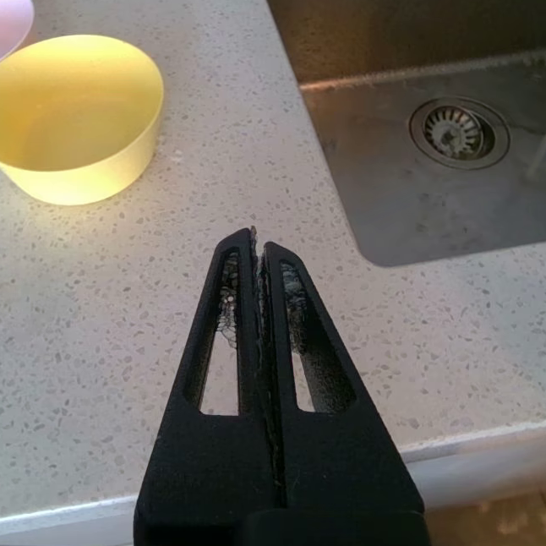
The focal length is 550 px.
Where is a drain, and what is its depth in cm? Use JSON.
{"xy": [459, 133], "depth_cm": 65.5}
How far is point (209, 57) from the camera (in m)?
0.426
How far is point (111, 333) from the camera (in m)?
0.307
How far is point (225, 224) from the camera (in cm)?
34.2
